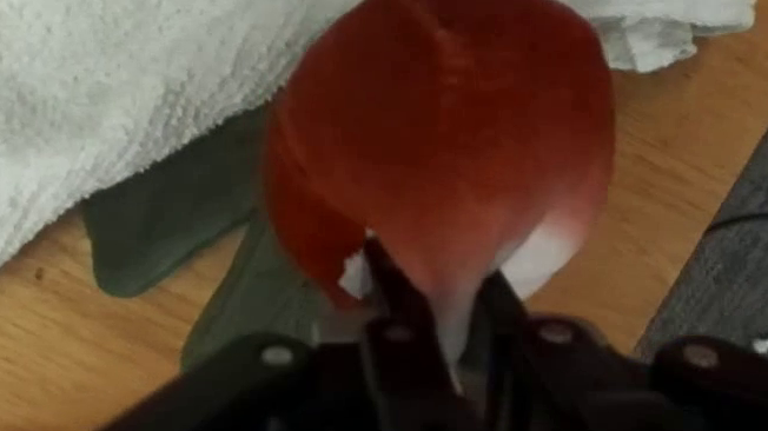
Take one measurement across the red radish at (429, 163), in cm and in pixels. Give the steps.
Actual size ≈ 7.3 cm
Endpoints: (313, 280), (578, 15)
Size in the image = √((578 − 313)² + (280 − 15)²) = 375 px
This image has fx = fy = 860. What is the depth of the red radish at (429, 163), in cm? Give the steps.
Depth = focal length × actual size / size in the image = 860 × 7.3 / 375 = 16.7 cm
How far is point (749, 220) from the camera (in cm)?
115.5
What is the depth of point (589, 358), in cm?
12.1
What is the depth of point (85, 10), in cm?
22.1
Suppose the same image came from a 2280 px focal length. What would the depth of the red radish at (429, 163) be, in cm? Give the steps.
Depth = focal length × actual size / size in the image = 2280 × 7.3 / 375 = 44.4 cm
